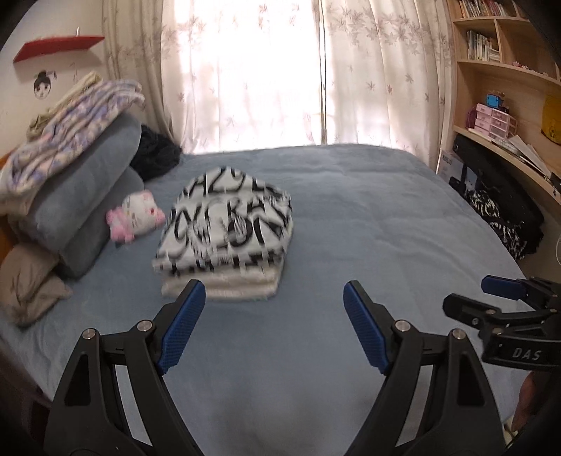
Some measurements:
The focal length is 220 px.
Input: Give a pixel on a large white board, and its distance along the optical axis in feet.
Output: I don't see any large white board in this image.
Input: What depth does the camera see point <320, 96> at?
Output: ~4.6 ft
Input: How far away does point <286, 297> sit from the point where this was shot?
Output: ~1.9 ft
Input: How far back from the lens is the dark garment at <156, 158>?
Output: ~4.5 ft
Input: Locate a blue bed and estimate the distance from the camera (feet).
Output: <368, 218>, 2.7 ft
